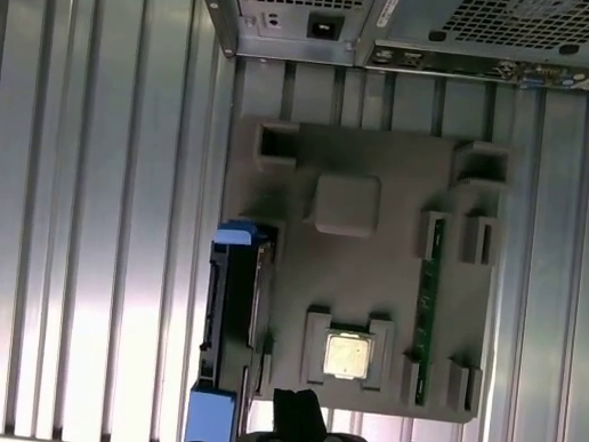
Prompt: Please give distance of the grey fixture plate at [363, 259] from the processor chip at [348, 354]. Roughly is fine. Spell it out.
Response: Seven centimetres.

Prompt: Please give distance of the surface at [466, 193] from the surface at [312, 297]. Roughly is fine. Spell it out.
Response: Fourteen centimetres.

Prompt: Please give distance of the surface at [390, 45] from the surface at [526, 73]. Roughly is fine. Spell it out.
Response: Ten centimetres.

